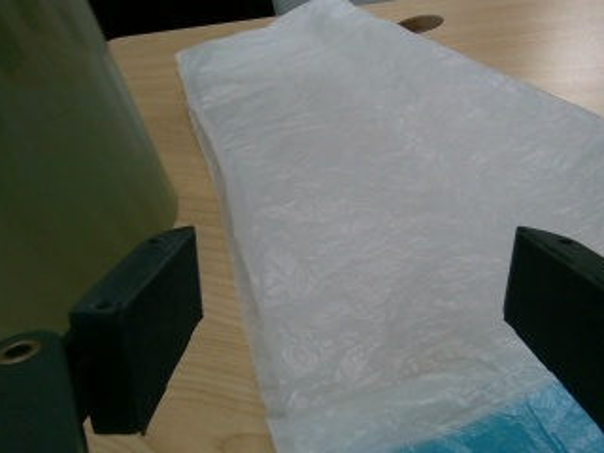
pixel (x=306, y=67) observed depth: 15.5 inches
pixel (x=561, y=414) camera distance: 5.1 inches
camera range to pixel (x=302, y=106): 13.2 inches
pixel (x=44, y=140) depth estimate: 6.8 inches
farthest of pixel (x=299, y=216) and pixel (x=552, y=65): Pixel (x=552, y=65)
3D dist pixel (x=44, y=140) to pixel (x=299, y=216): 5.0 inches
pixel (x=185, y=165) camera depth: 12.4 inches
